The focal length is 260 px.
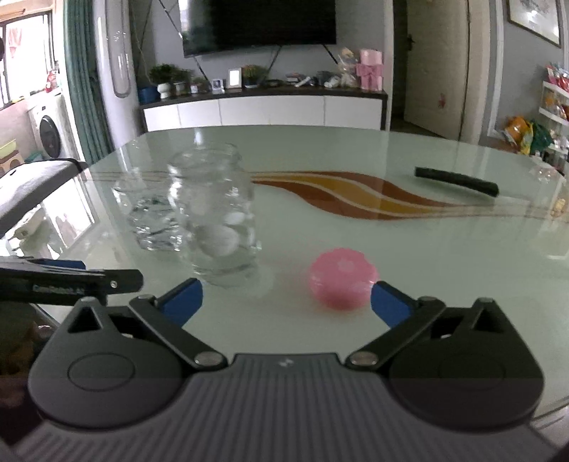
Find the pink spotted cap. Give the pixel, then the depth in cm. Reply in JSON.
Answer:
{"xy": [342, 277], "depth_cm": 21.7}

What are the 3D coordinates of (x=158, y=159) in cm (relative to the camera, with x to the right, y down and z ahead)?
(-29.0, -13.7, 54.2)

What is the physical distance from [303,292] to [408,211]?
19.4 cm

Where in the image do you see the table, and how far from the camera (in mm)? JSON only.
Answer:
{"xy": [355, 220], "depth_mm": 320}

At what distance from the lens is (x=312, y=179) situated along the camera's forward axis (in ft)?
1.366

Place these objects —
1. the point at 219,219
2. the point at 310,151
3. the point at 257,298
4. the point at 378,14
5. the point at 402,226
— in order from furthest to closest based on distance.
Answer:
the point at 378,14 > the point at 310,151 > the point at 402,226 > the point at 257,298 > the point at 219,219

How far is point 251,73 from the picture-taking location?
1.836m

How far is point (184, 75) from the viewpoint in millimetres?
1939

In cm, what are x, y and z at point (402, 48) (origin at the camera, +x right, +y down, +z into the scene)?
(116.5, -171.9, 206.5)

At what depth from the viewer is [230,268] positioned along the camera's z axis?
0.223m

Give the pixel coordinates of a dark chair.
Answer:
(36, 185)

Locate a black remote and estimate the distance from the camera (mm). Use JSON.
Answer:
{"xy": [456, 181], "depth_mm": 375}

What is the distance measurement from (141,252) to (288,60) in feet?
6.416

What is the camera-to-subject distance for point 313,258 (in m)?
0.268

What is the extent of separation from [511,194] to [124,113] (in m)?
2.496

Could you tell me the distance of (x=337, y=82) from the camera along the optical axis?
1.697m

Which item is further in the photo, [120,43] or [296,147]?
[120,43]

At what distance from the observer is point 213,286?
23.9 centimetres

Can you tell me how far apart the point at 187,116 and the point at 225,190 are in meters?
1.950

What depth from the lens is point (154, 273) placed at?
25.2 centimetres

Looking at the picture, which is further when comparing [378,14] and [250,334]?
[378,14]
